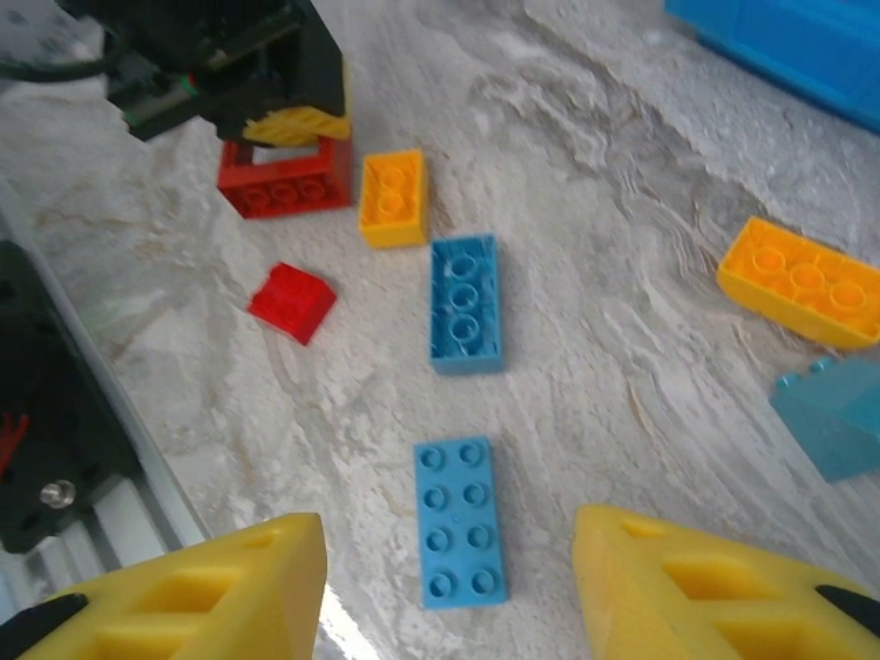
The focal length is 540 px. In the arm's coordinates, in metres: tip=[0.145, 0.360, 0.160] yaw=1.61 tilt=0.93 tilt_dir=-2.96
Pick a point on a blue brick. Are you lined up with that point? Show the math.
Blue brick: pixel (458, 520)
Where the gripper would land if lowered vertically: (516, 572)
Gap right in the picture ≈ -0.019 m
Gap up in the picture ≈ 0.019 m
Picture right, in the arm's axes = (cos(yaw), sin(yaw)) = (cos(1.61), sin(1.61)) = (-0.039, 0.999)
Picture up, in the arm's axes = (-sin(yaw), cos(yaw)) = (-0.999, -0.039)
Move = gap right × picture right + gap up × picture up = -0.019 × (-0.039, 0.999) + 0.019 × (-0.999, -0.039) = (-0.018, -0.020) m
New position = tip + move = (0.145, 0.360) + (-0.018, -0.020) = (0.127, 0.340) m
Length of the move = √((-0.018)² + (-0.020)²) = 0.027 m
Lined up (within 0.02 m)? 0.027 ≥ 0.02, so no
